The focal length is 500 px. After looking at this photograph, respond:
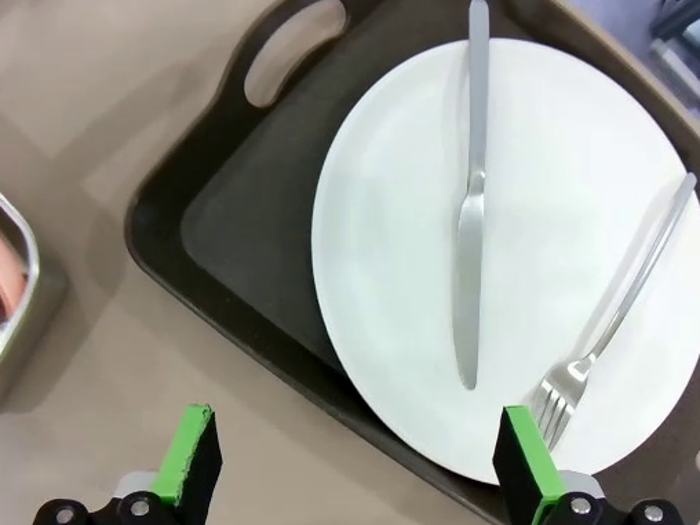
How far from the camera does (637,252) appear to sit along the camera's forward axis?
0.890ft

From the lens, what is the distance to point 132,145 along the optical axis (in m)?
0.258

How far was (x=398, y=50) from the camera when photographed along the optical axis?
0.286m

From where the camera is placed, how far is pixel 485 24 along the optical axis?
26.5cm

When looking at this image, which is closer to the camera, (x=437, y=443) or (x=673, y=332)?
(x=437, y=443)

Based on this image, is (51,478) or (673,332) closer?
(51,478)

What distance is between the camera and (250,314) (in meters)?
0.247

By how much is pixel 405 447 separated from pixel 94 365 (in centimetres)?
16.8

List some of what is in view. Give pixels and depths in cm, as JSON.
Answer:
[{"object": "knife", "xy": [471, 206], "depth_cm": 25.9}, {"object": "fork", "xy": [629, 303], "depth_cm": 26.3}]

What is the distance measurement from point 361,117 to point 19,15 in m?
0.251

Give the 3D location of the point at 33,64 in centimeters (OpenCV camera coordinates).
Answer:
(-20.2, -12.7, 25.6)

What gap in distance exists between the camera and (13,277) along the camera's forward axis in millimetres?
187

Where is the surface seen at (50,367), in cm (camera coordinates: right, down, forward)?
(-16.4, 5.5, 23.5)

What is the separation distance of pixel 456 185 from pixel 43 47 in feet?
0.895

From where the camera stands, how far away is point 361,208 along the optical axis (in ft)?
0.816

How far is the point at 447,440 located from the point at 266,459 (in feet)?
0.306

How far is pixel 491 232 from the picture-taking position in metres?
0.264

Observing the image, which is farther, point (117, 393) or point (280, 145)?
point (280, 145)
